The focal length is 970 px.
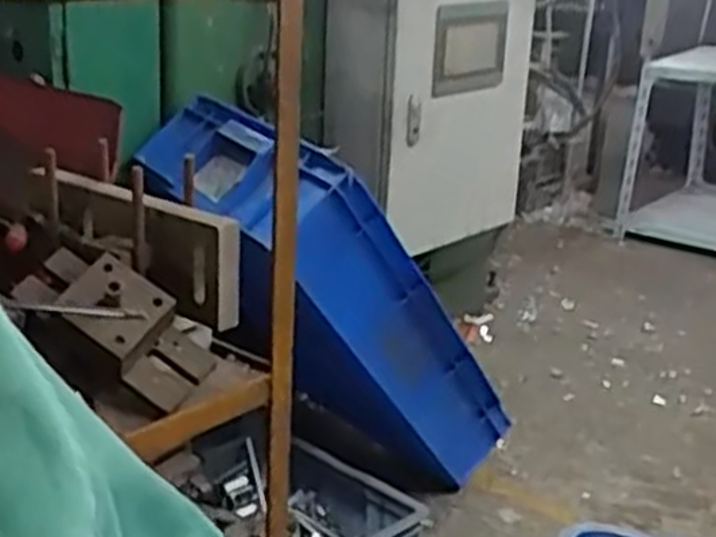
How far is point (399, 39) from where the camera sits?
5.333ft

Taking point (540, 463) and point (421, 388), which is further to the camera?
point (540, 463)

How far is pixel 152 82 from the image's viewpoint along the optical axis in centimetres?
147.3

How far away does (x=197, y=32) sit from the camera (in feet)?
4.796

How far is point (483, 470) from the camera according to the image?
1.716 metres

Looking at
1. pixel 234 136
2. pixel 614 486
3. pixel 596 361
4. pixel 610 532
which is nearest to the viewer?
pixel 610 532

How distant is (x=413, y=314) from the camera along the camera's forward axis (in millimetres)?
1375

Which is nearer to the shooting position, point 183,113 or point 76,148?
point 76,148

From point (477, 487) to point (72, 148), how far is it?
0.928 m

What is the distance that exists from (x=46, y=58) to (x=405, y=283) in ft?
1.887

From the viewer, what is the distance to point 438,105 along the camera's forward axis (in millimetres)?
1686

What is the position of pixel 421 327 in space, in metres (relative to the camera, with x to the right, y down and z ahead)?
(0.091, 0.084, 1.397)

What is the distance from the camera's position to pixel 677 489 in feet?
5.474

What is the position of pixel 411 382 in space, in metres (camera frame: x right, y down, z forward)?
(0.077, 0.166, 1.426)

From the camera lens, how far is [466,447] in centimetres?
158.3

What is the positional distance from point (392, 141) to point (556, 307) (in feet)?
3.290

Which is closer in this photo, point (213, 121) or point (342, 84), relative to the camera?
point (213, 121)

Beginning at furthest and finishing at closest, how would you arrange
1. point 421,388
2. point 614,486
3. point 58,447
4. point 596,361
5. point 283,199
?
point 596,361, point 614,486, point 421,388, point 283,199, point 58,447

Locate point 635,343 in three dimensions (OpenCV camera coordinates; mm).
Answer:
(667, 181, 2393)

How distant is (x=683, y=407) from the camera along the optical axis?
1.969 m

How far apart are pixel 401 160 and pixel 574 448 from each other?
0.618 metres

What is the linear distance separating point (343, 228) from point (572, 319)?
1.418m

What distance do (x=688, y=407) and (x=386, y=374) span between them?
0.854 m
